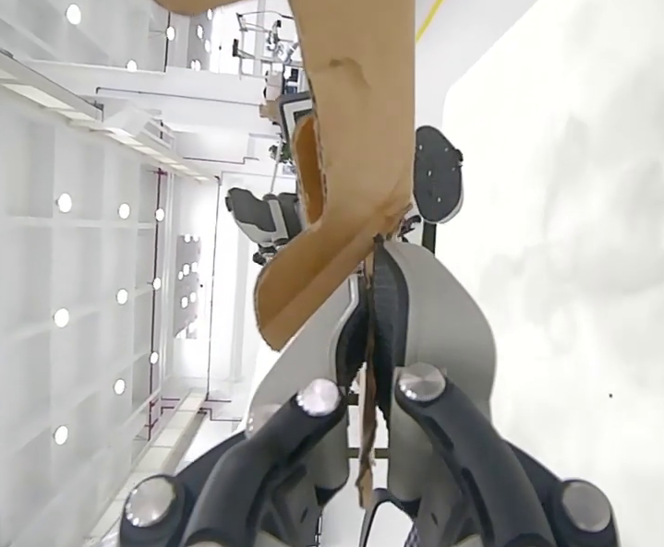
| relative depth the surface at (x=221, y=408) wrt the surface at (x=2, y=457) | 2.3 meters |
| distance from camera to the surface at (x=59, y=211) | 5.2 meters |
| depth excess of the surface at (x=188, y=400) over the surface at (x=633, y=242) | 6.6 meters |
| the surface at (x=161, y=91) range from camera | 5.1 meters |
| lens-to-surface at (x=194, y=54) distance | 6.5 meters |
